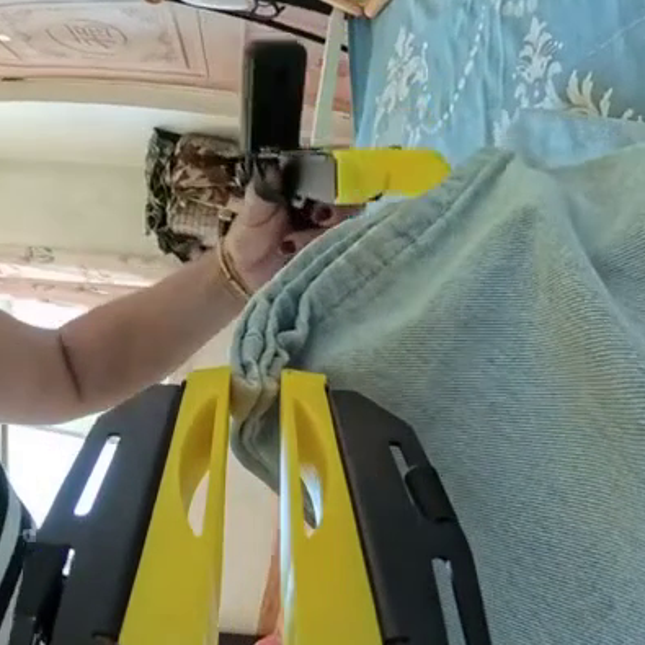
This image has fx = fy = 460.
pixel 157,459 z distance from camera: 0.082 m
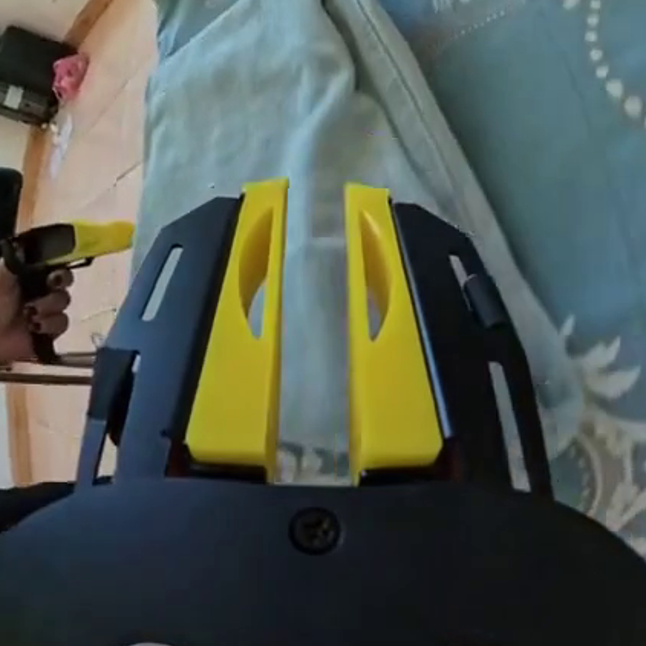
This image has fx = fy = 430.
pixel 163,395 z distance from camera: 0.071 m
